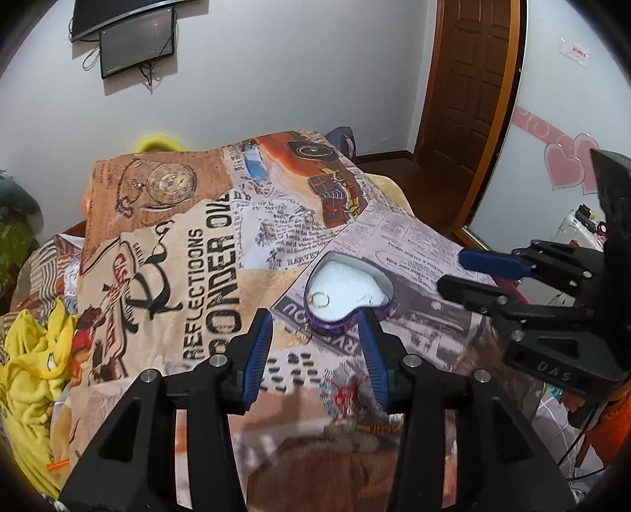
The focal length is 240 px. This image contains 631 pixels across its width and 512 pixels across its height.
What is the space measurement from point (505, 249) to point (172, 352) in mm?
1405

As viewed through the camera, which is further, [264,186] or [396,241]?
[264,186]

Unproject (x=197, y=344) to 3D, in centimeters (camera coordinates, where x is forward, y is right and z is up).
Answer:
(21.6, -12.2, -9.3)

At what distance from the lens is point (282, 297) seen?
0.945 ft

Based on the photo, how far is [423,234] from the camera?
0.377m

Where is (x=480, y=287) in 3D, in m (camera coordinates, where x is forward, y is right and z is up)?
(0.120, 0.098, -0.020)

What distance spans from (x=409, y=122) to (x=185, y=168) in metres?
2.037

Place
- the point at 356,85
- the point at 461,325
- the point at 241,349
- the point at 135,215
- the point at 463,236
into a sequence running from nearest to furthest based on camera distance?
the point at 241,349 < the point at 461,325 < the point at 135,215 < the point at 463,236 < the point at 356,85

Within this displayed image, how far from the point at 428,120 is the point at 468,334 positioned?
208.5cm

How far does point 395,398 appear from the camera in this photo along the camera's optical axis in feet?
0.197

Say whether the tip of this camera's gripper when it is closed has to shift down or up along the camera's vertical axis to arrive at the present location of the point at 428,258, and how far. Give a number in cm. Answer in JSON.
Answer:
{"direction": "up", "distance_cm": 2.8}

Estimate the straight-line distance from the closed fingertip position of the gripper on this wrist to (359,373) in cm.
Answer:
12.5

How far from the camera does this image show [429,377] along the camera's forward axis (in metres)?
0.065

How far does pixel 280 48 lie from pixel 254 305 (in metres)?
1.416

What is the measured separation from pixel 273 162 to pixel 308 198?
0.246m

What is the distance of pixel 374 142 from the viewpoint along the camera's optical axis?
6.045ft

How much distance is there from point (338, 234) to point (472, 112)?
179.9 cm

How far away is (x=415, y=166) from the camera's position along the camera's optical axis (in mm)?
2001

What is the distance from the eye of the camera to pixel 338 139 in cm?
137.5

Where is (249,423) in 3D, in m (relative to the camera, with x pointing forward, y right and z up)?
(0.155, -0.053, -0.136)

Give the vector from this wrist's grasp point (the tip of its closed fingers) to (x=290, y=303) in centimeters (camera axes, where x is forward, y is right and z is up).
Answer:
(15.2, -2.9, -2.4)

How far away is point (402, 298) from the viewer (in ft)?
0.936

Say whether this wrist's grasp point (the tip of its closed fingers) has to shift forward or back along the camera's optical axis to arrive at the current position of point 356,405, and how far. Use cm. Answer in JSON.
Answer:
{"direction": "forward", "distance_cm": 5.9}

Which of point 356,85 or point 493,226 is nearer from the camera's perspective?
point 493,226

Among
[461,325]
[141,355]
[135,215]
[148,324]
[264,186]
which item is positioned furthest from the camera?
[264,186]

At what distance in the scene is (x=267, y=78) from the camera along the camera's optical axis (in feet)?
3.593

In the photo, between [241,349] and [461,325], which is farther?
[461,325]
